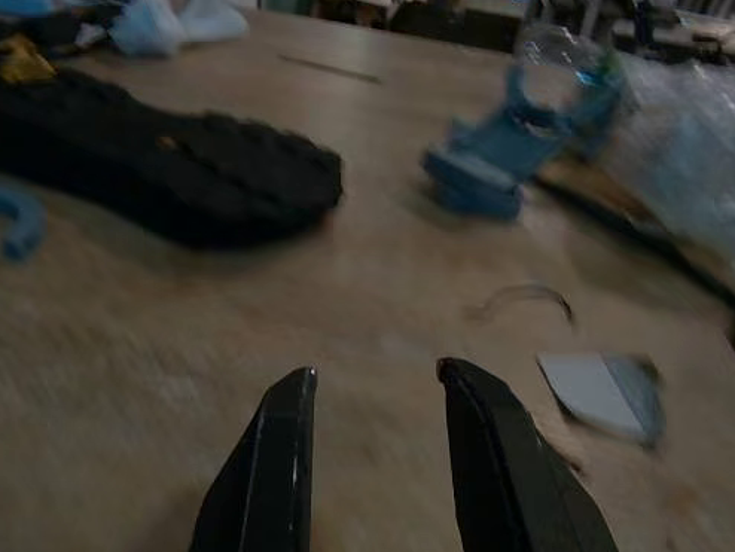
Would you say the paper scrap at [606, 392] is behind the spot at pixel [686, 125], depth-wise, from the camera's view? Format: JSON
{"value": false}
Would you say the spot at pixel [43, 335] is behind the spot at pixel [582, 298], depth-wise, from the camera's view? Format: JSON
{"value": false}
Would you say the spot at pixel [81, 162] is behind the spot at pixel [609, 484], depth-wise, from the camera's view? Format: JSON
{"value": true}
Would you say the spot at pixel [145, 264] is behind the spot at pixel [700, 537], depth-wise, from the camera's view? Format: JSON
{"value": true}
Straight-line distance, the paper scrap at [606, 392] to the spot at pixel [43, 335], in centimeters? Format: JSON
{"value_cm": 18.1}
